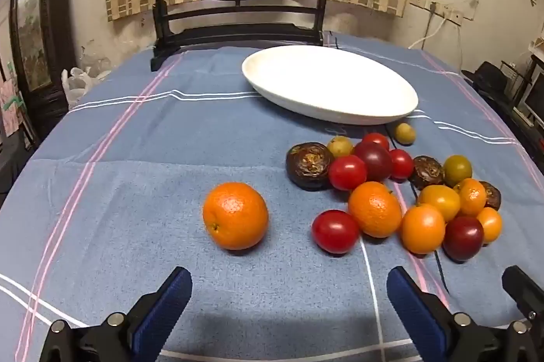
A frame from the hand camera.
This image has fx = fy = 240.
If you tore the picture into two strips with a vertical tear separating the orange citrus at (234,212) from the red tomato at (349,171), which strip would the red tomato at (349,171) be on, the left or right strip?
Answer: right
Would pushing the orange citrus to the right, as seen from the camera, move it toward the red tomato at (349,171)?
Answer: yes
